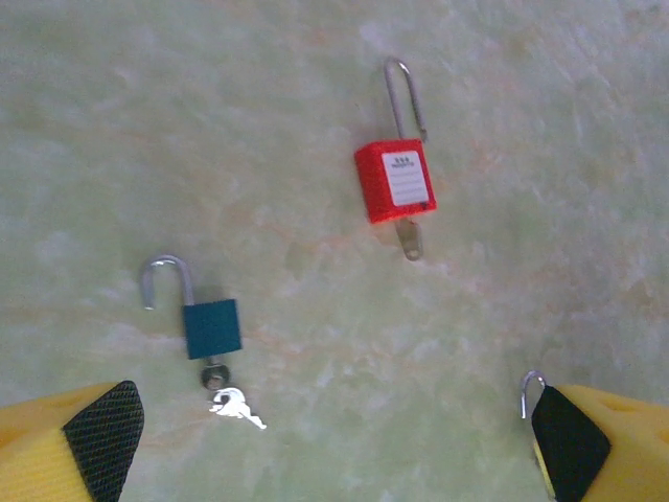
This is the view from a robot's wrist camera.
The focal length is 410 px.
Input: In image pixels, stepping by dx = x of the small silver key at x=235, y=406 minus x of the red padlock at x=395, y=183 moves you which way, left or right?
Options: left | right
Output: left
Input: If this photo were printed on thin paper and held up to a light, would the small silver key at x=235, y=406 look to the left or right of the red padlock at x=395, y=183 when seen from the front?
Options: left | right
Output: left
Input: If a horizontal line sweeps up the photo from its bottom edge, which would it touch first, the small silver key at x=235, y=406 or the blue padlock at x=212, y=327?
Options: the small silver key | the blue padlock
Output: the small silver key
